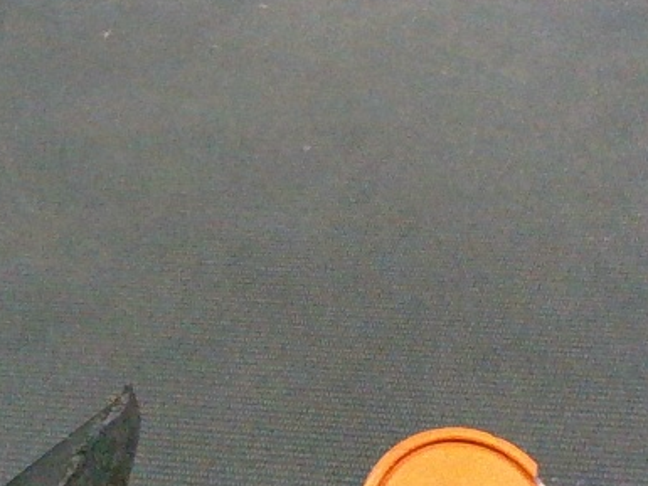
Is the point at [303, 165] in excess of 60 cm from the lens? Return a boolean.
false
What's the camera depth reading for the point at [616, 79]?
approx. 38.2 cm
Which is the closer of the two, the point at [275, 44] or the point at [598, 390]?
the point at [598, 390]
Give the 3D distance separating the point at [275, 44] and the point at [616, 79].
approx. 20.5 cm
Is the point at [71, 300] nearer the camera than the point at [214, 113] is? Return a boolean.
true
